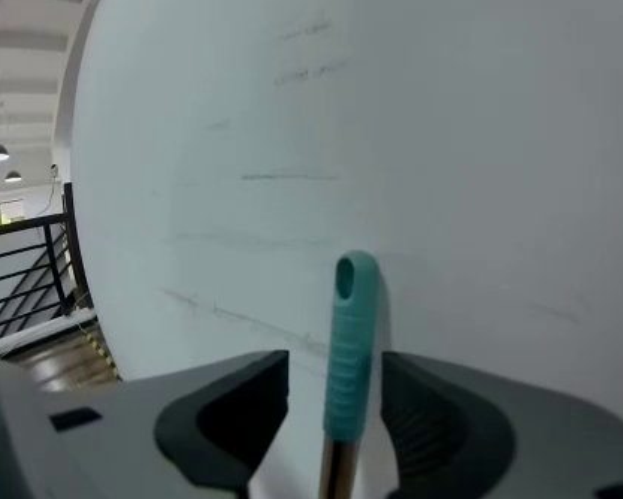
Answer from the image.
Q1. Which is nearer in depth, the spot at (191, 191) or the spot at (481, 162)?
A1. the spot at (481, 162)

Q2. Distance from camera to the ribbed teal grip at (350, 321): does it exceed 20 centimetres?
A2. nope

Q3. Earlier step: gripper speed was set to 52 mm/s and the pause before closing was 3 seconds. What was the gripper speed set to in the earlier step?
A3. The gripper speed was set to 52 mm/s.

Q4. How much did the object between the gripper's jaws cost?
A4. Can't tell from the photo

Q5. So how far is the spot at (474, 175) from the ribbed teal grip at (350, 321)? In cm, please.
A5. 9.2 centimetres

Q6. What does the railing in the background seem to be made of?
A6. The railing looks like it is made of dark metal.

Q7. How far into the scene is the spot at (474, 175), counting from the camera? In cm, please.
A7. 8.2 centimetres

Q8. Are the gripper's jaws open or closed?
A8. Open

